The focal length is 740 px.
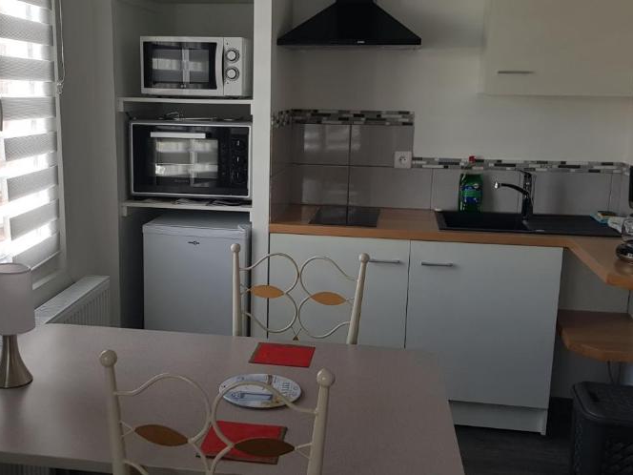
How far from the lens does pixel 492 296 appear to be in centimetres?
325

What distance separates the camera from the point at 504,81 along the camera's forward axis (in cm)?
335

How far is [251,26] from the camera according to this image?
364 centimetres

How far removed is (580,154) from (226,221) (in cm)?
174

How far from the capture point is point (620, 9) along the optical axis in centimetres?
325

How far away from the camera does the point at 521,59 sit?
3.31m

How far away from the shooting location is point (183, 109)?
372 centimetres

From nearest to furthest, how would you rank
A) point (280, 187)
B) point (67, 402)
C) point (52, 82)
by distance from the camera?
point (67, 402)
point (52, 82)
point (280, 187)

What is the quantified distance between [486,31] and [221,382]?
87.9 inches

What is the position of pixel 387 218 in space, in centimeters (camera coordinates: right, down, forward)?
(33, -9, 353)

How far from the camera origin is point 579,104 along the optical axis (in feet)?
11.9

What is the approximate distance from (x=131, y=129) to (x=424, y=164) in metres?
1.47

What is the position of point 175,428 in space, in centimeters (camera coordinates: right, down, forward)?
(-32, 44, 168)

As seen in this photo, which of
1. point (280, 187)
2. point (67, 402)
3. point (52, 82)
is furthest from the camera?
point (280, 187)

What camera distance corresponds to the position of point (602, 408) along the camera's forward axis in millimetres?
2769

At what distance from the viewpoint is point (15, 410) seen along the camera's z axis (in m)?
1.75

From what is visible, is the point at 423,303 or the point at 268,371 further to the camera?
the point at 423,303

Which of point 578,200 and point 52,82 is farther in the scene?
point 578,200

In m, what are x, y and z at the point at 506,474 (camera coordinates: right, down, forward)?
(0.76, 0.95, 3.02)

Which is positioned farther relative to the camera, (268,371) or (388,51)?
(388,51)

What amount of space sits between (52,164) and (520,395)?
7.27 feet

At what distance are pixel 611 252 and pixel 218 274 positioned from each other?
163 cm

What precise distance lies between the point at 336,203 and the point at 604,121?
1.34m
